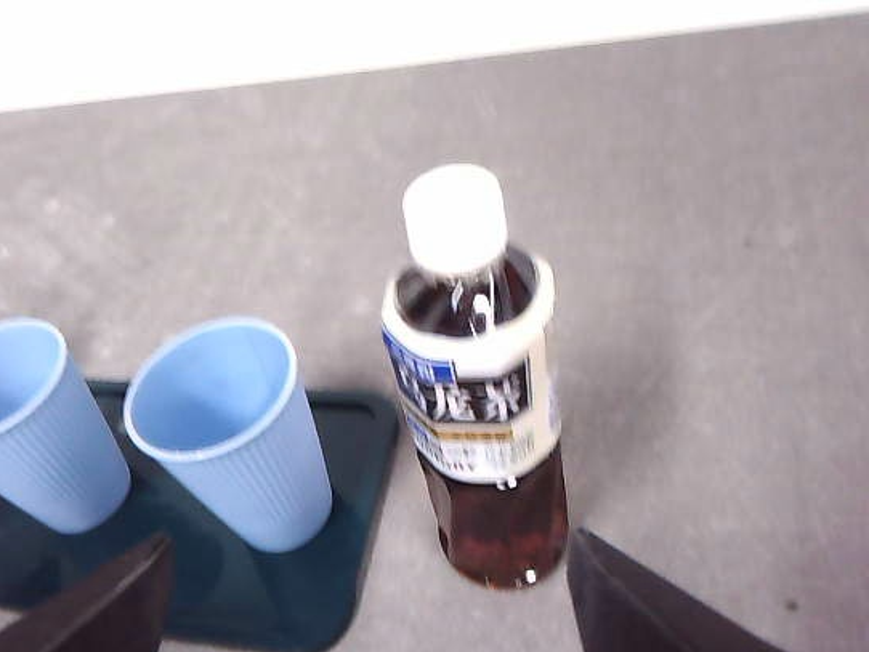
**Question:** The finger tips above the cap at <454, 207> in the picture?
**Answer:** No.

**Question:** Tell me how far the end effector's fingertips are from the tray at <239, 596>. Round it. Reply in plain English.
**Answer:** The gap is 11 in.

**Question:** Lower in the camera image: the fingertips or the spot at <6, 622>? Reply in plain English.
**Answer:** In the camera image, the spot at <6, 622> appears lower than the fingertips.

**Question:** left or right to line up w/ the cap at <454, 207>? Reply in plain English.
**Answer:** Right, judging by the image.

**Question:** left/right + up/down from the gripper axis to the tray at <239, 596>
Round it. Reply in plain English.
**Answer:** The alignment correction needed for the tray at <239, 596> in gripper coordinates is 3 in to the left and 7 in down.

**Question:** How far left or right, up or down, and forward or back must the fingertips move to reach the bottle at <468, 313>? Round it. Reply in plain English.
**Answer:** Roughly 1 in to the right, 0 in up and 5 in forward.

